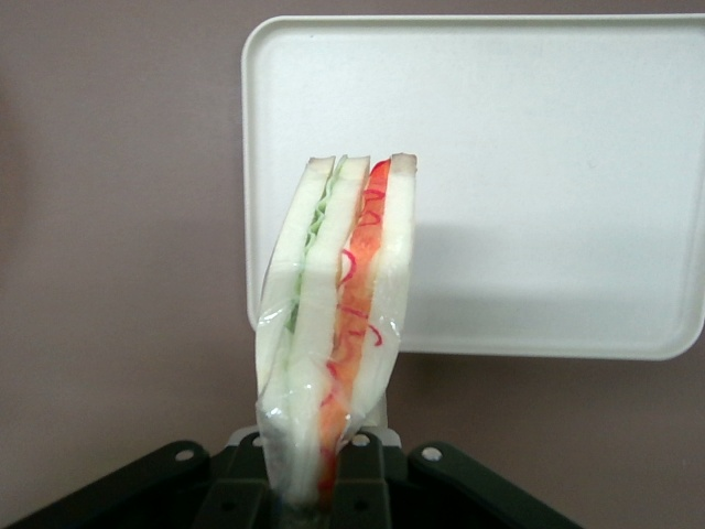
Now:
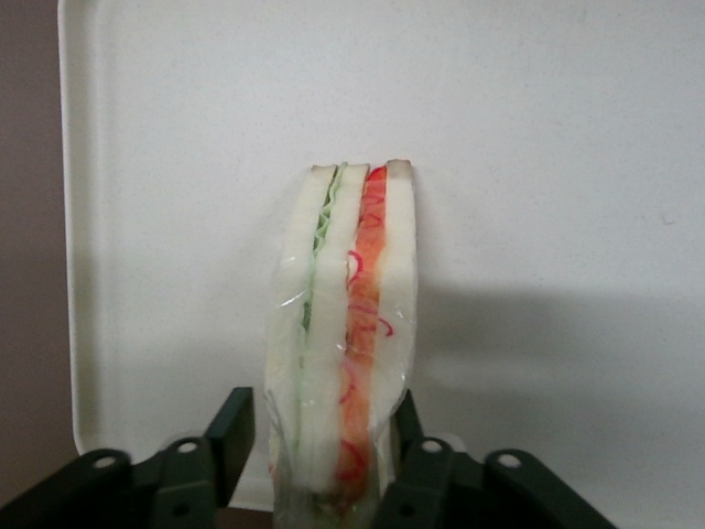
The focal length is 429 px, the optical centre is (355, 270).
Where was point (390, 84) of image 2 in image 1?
[435, 93]
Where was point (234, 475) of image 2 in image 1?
on the gripper
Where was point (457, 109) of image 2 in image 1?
[473, 106]
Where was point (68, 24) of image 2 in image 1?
[246, 65]
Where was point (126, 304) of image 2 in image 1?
[277, 231]
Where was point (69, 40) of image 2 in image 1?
[246, 74]
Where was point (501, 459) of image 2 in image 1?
on the gripper
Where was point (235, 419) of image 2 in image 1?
on the gripper
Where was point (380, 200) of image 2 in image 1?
moved
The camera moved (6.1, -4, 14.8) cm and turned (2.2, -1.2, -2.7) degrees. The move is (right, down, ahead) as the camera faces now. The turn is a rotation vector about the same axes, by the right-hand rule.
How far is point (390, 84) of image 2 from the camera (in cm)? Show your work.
Match in image 1: (435, 93)
Lens distortion: small
Without the rotation = (435, 93) rotated by (-2.2, 1.2, 2.7) degrees = (451, 115)
Shift in x = 451 - 390 = 61 px
Pixels from centre = 451 - 355 = 96 px
Depth = (focal length * move right - pixels from centre * move ahead) / shift = (429 * 6.1 - 96 * 14.8) / 61 = (2616.9 - 1420.8) / 61 = 1196.1 / 61 = 19.6 cm
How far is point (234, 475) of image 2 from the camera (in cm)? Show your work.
Match in image 1: it moves with the camera, so can't triangulate
Depth ≈ 13.0 cm
